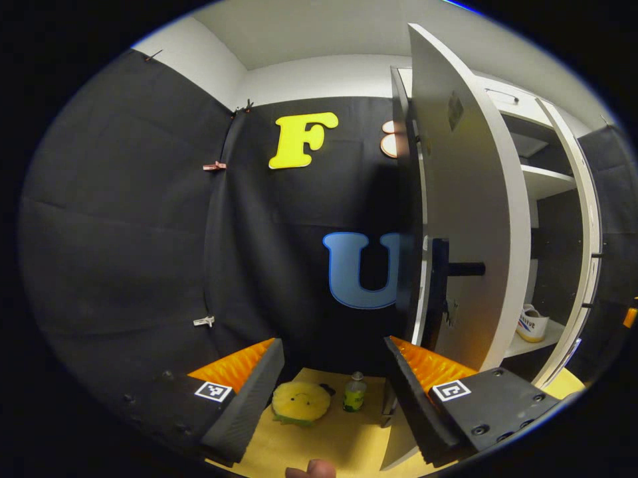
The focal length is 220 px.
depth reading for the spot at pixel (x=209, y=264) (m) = 0.764
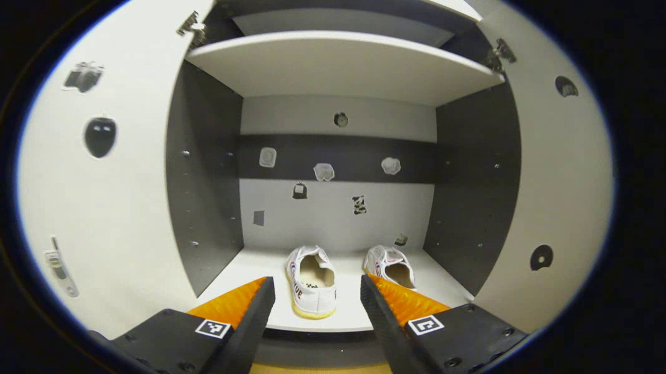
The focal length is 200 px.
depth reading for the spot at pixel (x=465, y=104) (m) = 0.307
